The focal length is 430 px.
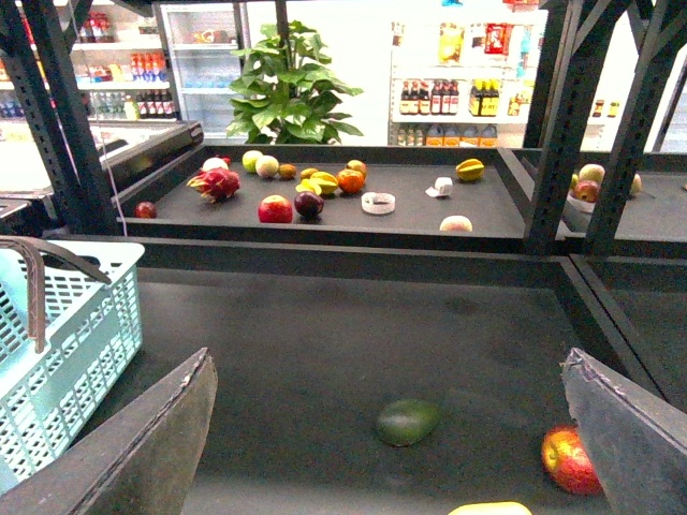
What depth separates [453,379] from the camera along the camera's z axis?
68.4cm

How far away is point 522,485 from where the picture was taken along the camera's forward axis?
1.730ft

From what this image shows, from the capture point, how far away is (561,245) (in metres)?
0.96

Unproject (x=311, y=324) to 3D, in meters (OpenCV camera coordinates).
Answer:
(-0.061, 0.118, 0.812)

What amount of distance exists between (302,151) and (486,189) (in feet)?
2.29

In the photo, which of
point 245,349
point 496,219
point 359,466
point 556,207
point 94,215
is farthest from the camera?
point 496,219

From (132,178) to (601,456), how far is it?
4.631 feet

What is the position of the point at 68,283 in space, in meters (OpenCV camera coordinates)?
(-0.413, 0.032, 0.635)

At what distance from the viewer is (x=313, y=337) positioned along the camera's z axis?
781 mm

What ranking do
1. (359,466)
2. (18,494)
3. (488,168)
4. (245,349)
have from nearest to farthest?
(18,494) < (359,466) < (245,349) < (488,168)

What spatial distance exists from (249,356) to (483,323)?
0.43m

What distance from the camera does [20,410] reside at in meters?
0.46

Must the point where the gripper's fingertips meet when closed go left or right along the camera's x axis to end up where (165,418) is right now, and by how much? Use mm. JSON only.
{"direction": "left", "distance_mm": 40}

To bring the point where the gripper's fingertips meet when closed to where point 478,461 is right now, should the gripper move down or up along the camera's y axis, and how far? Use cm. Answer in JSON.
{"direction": "down", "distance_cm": 23.9}

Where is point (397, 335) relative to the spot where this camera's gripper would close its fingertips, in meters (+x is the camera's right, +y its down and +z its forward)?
(0.091, 0.111, 0.682)

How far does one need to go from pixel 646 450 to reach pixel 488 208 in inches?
49.82

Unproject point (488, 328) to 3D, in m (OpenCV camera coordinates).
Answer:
(0.269, 0.123, 0.791)

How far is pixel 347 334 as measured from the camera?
31.05 inches

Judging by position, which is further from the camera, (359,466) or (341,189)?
(341,189)

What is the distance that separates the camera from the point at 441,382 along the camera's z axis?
0.68 meters

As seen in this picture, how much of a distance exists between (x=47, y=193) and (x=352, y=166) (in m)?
0.85

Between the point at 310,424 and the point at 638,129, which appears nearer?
the point at 310,424

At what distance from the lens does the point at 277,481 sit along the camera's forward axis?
1.776ft

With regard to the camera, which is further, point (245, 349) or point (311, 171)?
point (311, 171)

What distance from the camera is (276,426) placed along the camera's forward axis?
61.3 centimetres

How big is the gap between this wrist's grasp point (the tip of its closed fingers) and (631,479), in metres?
0.05

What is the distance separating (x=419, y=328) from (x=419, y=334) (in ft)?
0.05
